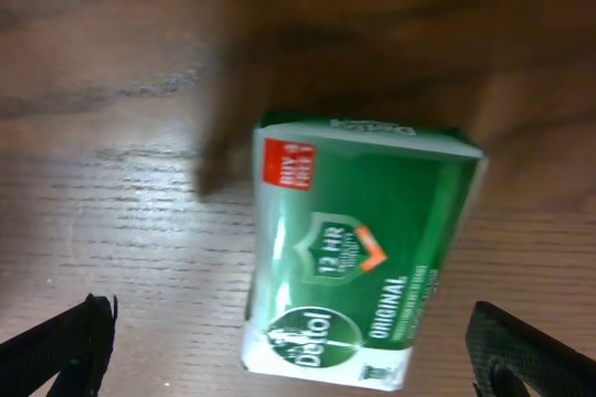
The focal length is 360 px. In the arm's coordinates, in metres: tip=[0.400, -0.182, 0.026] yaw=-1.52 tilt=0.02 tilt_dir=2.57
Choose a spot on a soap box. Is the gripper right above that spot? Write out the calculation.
Soap box: at (359, 254)
Going straight down, the gripper lands at: (288, 309)
Offset right in the picture ≈ 0.018 m
Offset up in the picture ≈ 0.020 m
Picture right, in the arm's axes = (cos(yaw), sin(yaw)) = (cos(-1.52), sin(-1.52)) = (0.051, -0.999)
Picture up, in the arm's axes = (-sin(yaw), cos(yaw)) = (0.999, 0.051)
Move = offset right · picture right + offset up · picture up = 0.018 · (0.051, -0.999) + 0.020 · (0.999, 0.051) = (0.021, -0.017) m
Target = tip + move = (0.400, -0.182) + (0.021, -0.017) = (0.421, -0.199) m
Distance to move = √(0.021² + (-0.017)²) = 0.027 m
Lined up (within 0.02 m)? 0.027 ≥ 0.02, so no
